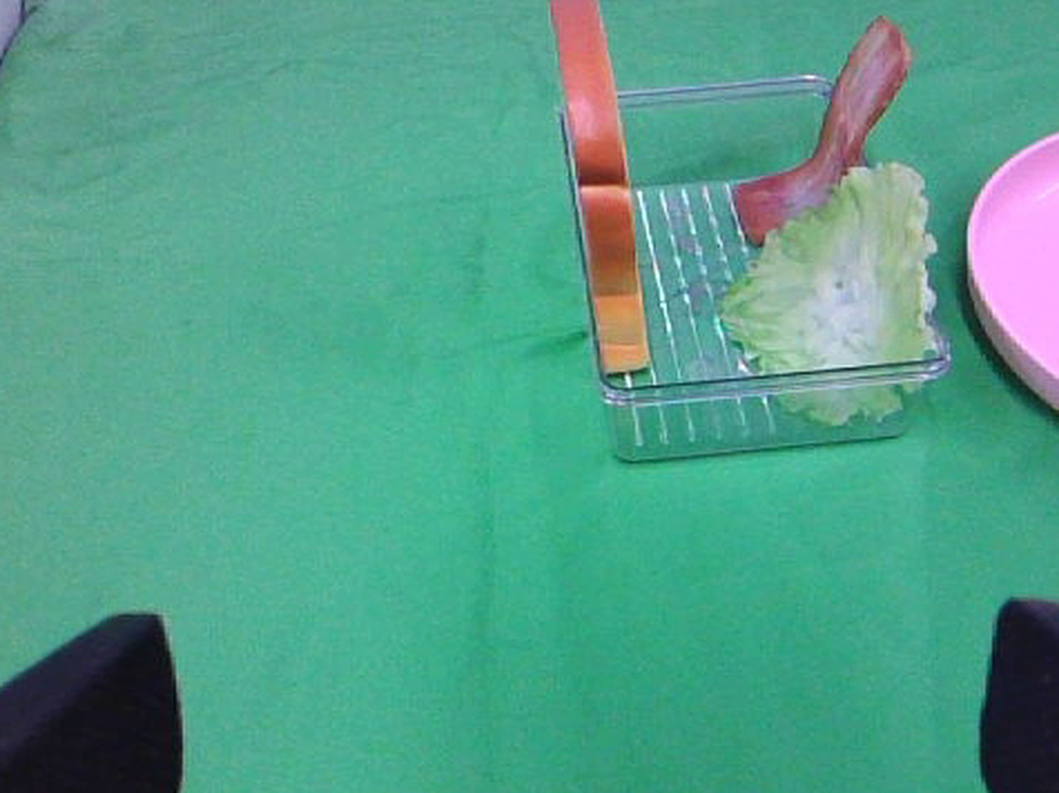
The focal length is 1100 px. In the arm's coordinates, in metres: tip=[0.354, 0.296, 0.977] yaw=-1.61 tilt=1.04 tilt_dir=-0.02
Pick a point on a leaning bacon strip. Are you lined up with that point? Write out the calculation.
Leaning bacon strip: pixel (839, 132)
Where the gripper would land if lowered straight down: below the image
Offset right in the image ~ 0.118 m
Offset up in the image ~ 0.355 m
Image right, in the arm's axes = (cos(yaw), sin(yaw)) = (cos(-1.61), sin(-1.61)) = (-0.039, -0.999)
Image up, in the arm's axes = (-sin(yaw), cos(yaw)) = (0.999, -0.039)
Move = offset right * image right + offset up * image up = 0.118 * (-0.039, -0.999) + 0.355 * (0.999, -0.039) = (0.350, -0.132) m
Target = tip + move = (0.354, 0.296) + (0.350, -0.132) = (0.704, 0.164) m
Length of the move = sqrt(0.350**2 + (-0.132)**2) = 0.374 m
Lined up (within 0.02 m)? 0.374 >= 0.02, so no
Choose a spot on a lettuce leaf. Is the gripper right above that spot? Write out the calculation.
Lettuce leaf: pixel (839, 295)
Where the gripper would land if lowered straight down: below the image
Offset right in the image ~ 0.112 m
Offset up in the image ~ 0.281 m
Image right, in the arm's axes = (cos(yaw), sin(yaw)) = (cos(-1.61), sin(-1.61)) = (-0.039, -0.999)
Image up, in the arm's axes = (-sin(yaw), cos(yaw)) = (0.999, -0.039)
Move = offset right * image right + offset up * image up = 0.112 * (-0.039, -0.999) + 0.281 * (0.999, -0.039) = (0.276, -0.123) m
Target = tip + move = (0.354, 0.296) + (0.276, -0.123) = (0.630, 0.173) m
Length of the move = sqrt(0.276**2 + (-0.123)**2) = 0.302 m
Lined up (within 0.02 m)? 0.302 >= 0.02, so no
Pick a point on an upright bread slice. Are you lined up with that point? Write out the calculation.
Upright bread slice: pixel (594, 177)
Where the gripper would land if lowered straight down: below the image
Offset right in the image ~ 0.006 m
Offset up in the image ~ 0.258 m
Image right, in the arm's axes = (cos(yaw), sin(yaw)) = (cos(-1.61), sin(-1.61)) = (-0.039, -0.999)
Image up, in the arm's axes = (-sin(yaw), cos(yaw)) = (0.999, -0.039)
Move = offset right * image right + offset up * image up = 0.006 * (-0.039, -0.999) + 0.258 * (0.999, -0.039) = (0.258, -0.016) m
Target = tip + move = (0.354, 0.296) + (0.258, -0.016) = (0.612, 0.280) m
Length of the move = sqrt(0.258**2 + (-0.016)**2) = 0.258 m
Lined up (within 0.02 m)? 0.258 >= 0.02, so no
